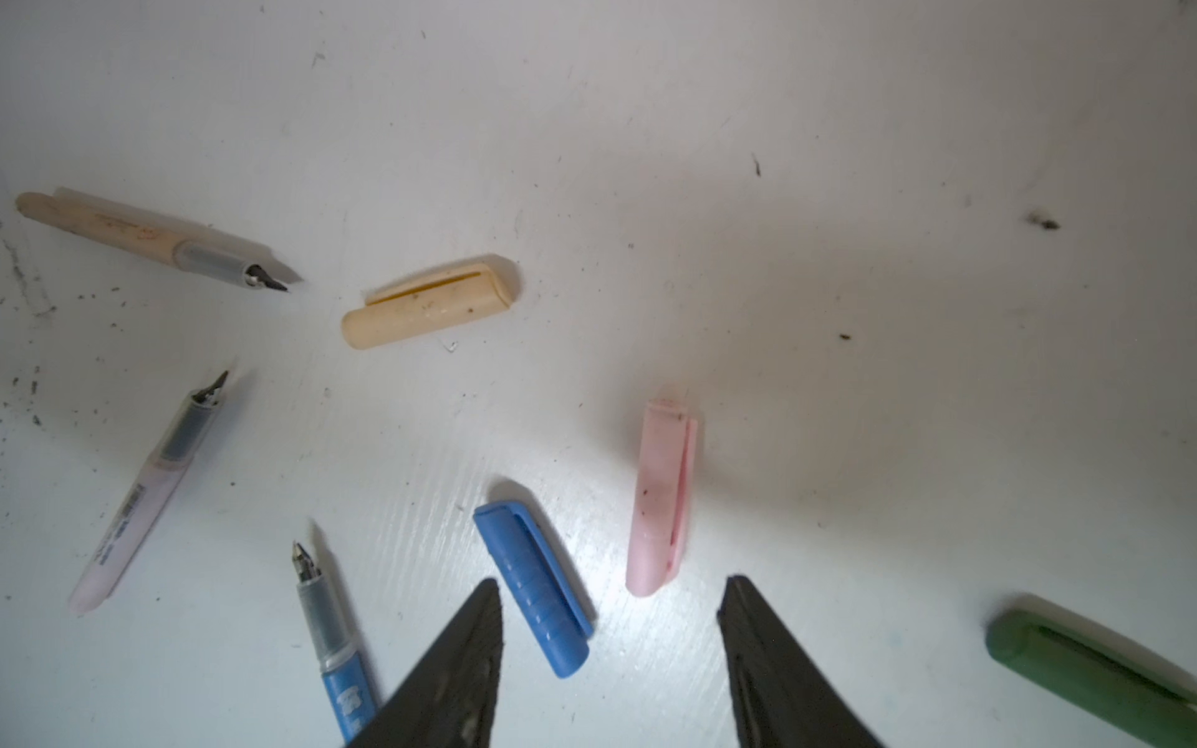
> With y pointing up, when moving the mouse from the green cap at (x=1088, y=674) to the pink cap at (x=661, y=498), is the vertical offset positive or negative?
positive
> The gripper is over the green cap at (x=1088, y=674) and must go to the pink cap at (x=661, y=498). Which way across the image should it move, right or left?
left
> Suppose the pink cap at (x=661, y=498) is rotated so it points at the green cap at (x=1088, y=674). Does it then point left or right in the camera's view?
right
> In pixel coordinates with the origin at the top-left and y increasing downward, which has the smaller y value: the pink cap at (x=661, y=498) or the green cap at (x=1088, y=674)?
the pink cap
